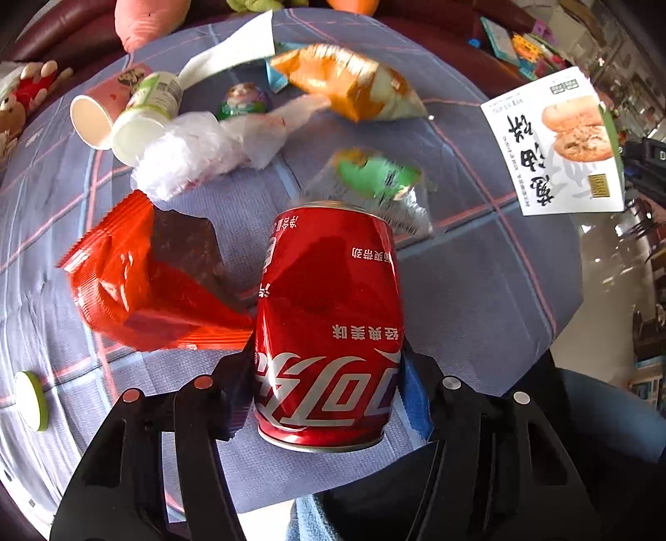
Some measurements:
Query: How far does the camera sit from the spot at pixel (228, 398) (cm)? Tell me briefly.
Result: 6.8 centimeters, roughly.
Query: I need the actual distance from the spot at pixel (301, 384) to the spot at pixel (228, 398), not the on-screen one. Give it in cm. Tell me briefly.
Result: Looks like 2.6 centimeters.
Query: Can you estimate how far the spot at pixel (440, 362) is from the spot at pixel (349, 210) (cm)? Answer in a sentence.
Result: They're about 11.6 centimeters apart.
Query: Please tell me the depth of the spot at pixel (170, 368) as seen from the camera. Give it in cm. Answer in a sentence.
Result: It's 12.5 centimeters away.
